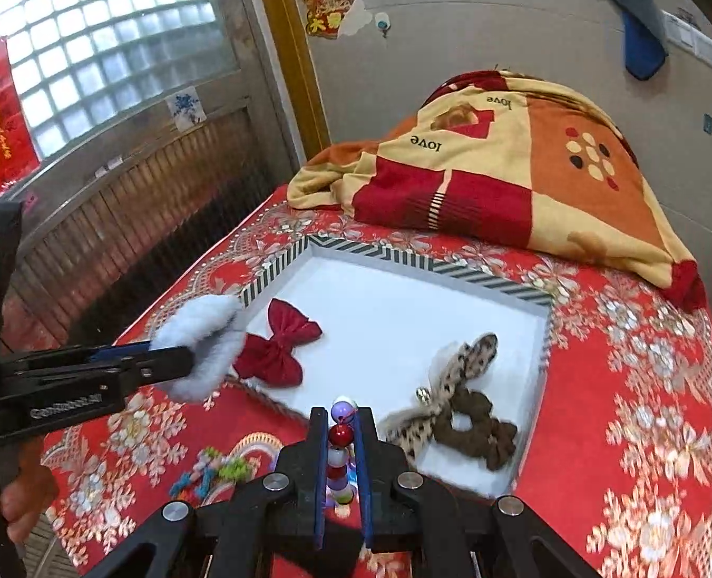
Please tell me the depth of the spot at 443,536 as seen from the camera.
=> 4.9 cm
What is the range offset of the spot at 330,71 behind the spot at 259,473?
=> 50.6 cm
How far into the scene is the spot at 167,515, counting from the camera?
=> 4.9 cm
How far is the spot at 115,188 from me, looking through this camera?
=> 44.0 cm
